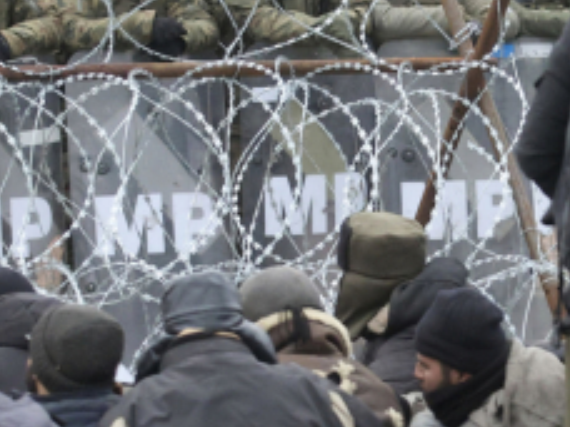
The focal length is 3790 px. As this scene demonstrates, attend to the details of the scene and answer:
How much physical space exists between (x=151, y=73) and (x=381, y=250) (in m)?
1.79

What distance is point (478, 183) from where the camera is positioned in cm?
1417

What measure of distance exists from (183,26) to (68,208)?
1703 mm

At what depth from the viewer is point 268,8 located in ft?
50.2

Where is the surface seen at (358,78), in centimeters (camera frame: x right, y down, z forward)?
(28, -51, 1421)

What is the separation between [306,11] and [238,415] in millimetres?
8191

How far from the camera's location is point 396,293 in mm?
11734

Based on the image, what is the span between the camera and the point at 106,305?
13705 millimetres

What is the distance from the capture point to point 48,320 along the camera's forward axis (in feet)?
31.3

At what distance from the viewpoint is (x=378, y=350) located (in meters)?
11.7

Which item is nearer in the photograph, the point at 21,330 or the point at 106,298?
the point at 21,330

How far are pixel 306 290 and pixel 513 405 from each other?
2.80 feet

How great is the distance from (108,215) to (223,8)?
2242 mm

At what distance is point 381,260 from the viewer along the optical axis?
12.3 metres

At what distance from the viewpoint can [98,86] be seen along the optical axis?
45.1ft

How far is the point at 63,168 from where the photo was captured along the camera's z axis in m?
14.1

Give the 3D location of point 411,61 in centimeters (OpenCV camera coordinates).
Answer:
(46, -55, 1377)

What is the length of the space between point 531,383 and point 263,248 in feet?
11.3

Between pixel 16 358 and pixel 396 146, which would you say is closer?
pixel 16 358

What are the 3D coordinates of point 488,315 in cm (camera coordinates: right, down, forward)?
(57, 28, 1053)
